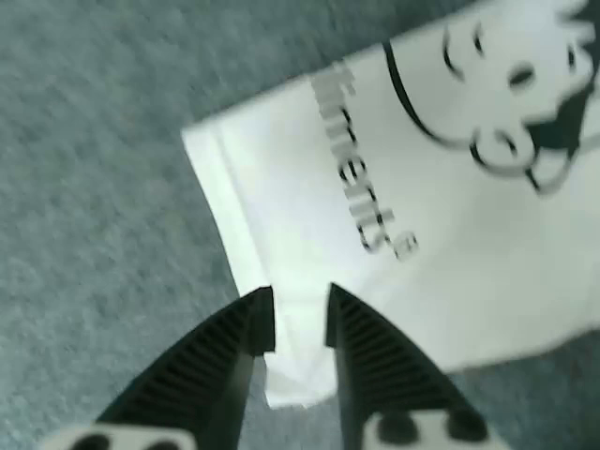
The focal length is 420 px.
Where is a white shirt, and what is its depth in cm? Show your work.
Position in the image: (450, 235)
Edge pixels: (377, 45), (481, 364)
Span in pixels = √((481 − 377)² + (364 − 45)²) = 336 px
Physical span ≈ 15.9 cm
Depth = focal length × physical span / span in pixels = 420 × 15.9 / 336 = 19.9 cm
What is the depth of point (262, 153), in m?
0.21
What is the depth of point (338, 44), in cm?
20.0
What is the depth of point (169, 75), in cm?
21.4
